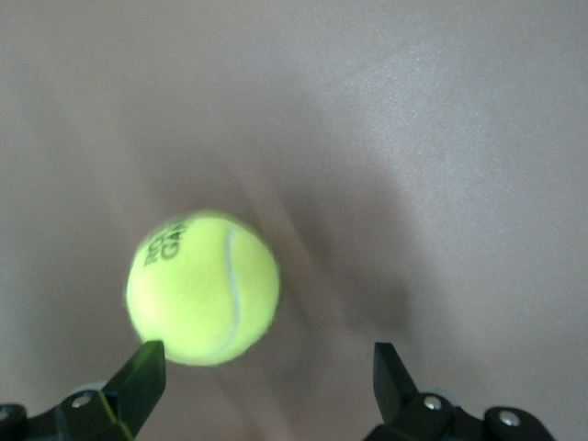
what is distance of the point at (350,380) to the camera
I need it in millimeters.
193 millimeters
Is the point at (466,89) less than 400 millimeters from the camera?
yes
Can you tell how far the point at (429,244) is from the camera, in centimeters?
17.5 centimeters
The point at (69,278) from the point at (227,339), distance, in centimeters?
12.9 centimeters
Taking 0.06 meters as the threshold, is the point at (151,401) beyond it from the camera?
yes
